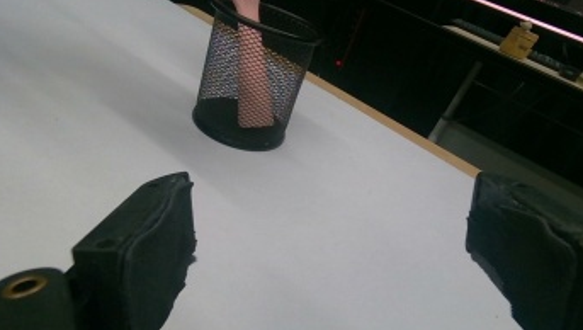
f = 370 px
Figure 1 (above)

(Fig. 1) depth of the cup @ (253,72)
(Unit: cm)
27.1

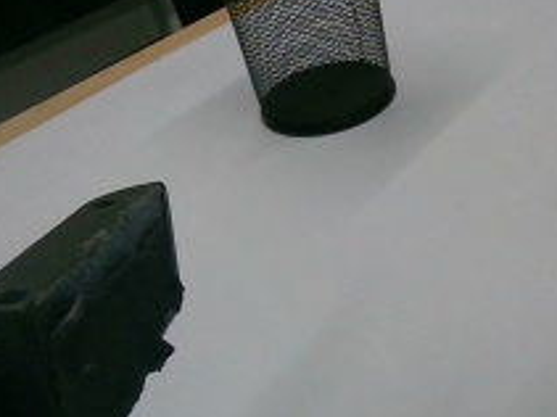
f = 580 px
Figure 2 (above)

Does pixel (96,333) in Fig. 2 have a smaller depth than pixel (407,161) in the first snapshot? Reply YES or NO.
YES.

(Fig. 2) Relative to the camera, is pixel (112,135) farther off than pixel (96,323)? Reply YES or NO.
YES.

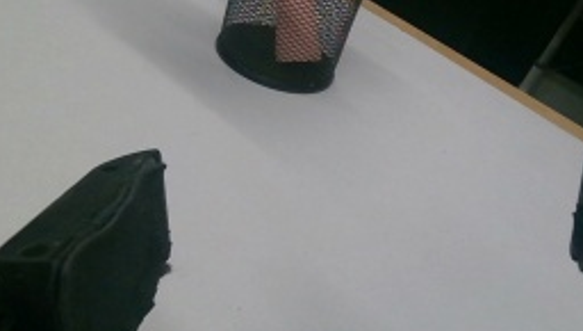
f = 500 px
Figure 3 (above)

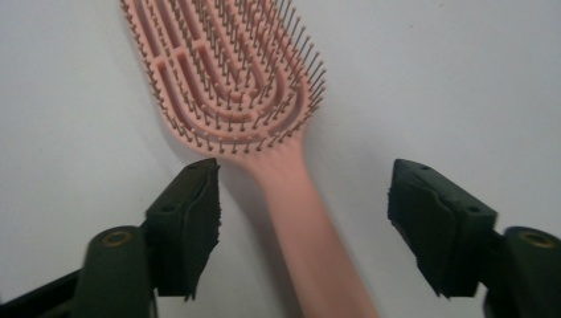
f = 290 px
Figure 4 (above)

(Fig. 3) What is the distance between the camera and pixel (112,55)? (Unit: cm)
28.3

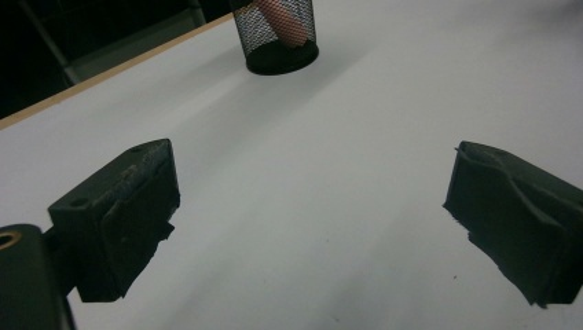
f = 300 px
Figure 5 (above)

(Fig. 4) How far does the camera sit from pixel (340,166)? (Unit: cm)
14.5

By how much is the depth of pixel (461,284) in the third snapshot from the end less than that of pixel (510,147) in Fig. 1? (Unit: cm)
133.6

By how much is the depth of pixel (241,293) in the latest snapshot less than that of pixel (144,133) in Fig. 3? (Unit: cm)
9.5

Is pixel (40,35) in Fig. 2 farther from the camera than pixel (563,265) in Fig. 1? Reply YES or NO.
YES.

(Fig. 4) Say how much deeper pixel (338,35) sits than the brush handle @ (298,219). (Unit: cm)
4.5

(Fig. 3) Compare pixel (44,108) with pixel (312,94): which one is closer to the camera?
pixel (44,108)

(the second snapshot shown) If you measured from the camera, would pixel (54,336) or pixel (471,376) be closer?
pixel (54,336)

